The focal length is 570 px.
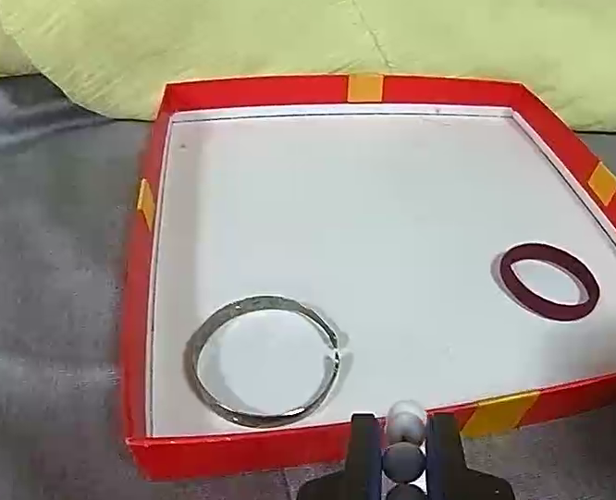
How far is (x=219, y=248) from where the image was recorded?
0.283 metres

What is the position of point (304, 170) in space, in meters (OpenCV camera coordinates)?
(-0.002, -0.047, 0.338)

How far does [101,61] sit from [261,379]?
9.92 inches

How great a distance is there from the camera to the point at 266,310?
0.253m

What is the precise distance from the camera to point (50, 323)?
245 millimetres

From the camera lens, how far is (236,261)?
0.905 ft

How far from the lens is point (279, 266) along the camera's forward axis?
27.4cm

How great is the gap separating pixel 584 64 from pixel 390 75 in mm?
162

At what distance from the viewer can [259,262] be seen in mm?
276

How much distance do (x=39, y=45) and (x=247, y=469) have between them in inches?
11.81

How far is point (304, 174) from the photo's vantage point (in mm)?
334

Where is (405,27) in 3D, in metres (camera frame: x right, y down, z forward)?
(0.066, -0.162, 0.384)

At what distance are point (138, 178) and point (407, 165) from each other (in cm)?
16.6

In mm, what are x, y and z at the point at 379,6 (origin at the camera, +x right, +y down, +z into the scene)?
(46, -175, 377)

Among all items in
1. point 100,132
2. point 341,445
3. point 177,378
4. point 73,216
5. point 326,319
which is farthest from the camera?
point 100,132

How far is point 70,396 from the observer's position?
0.711ft

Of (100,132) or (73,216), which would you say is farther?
(100,132)

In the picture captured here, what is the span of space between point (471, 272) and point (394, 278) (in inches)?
1.57

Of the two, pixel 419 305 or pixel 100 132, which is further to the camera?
pixel 100 132

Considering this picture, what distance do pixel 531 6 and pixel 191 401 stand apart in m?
0.385

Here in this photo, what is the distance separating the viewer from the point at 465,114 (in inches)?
15.91

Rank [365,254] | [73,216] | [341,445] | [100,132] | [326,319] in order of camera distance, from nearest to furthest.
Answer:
1. [341,445]
2. [326,319]
3. [365,254]
4. [73,216]
5. [100,132]

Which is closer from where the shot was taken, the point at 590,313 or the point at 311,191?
the point at 590,313
